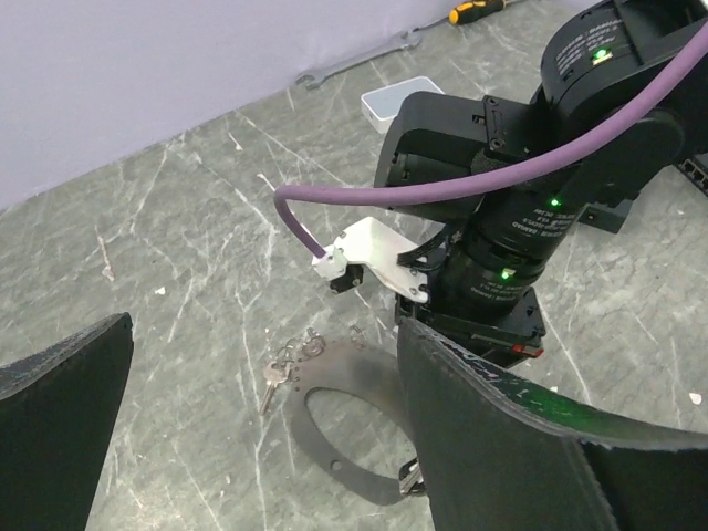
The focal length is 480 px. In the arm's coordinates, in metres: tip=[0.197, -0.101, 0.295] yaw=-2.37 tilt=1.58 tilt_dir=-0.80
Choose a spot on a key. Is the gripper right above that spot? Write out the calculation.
Key: at (276, 370)
Where the gripper would land: (322, 525)
Offset right in the image ≈ -0.039 m
Offset up in the image ≈ 0.135 m
Image right, in the arm's axes = (cos(yaw), sin(yaw)) = (cos(-2.37), sin(-2.37)) = (-0.717, -0.697)
Image up, in the arm's axes = (-sin(yaw), cos(yaw)) = (0.697, -0.717)
Move = offset right × image right + offset up × image up = -0.039 × (-0.717, -0.697) + 0.135 × (0.697, -0.717) = (0.122, -0.070) m
Target = tip + move = (0.197, -0.101) + (0.122, -0.070) = (0.319, -0.171) m
Length of the move = √(0.122² + (-0.070)²) = 0.141 m
Lined up (within 0.02 m)? 0.141 ≥ 0.02, so no
